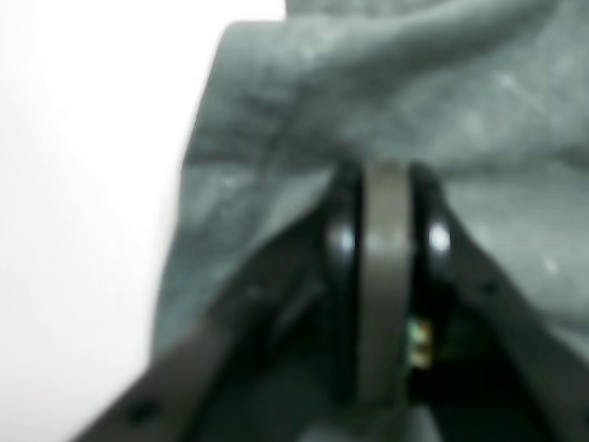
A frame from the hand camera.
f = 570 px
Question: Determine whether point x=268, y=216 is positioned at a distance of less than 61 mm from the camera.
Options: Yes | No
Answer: No

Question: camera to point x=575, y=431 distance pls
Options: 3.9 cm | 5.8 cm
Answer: 5.8 cm

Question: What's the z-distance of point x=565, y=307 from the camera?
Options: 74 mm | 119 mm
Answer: 119 mm

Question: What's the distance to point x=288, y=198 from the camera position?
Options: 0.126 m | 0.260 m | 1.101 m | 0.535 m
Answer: 0.126 m

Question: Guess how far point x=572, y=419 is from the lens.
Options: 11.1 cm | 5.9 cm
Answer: 5.9 cm

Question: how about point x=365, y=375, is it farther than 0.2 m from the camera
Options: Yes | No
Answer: No

